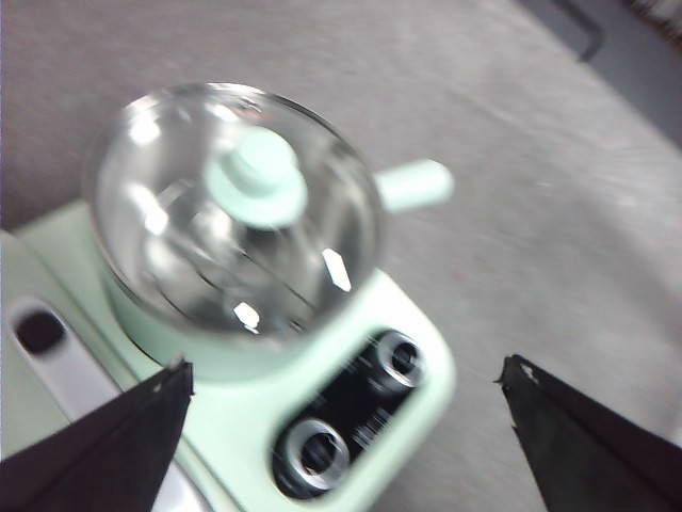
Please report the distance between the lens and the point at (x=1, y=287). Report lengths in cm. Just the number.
25.3
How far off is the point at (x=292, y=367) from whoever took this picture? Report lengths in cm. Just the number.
31.8
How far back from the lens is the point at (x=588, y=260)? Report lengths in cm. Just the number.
54.1
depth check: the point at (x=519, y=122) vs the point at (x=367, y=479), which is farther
point at (x=519, y=122)
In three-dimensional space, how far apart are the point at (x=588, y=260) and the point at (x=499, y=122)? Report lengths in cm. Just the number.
19.8
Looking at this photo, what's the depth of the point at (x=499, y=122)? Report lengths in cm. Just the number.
59.9
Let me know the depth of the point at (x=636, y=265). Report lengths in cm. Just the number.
56.4
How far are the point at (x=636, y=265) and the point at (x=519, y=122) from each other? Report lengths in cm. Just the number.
22.0
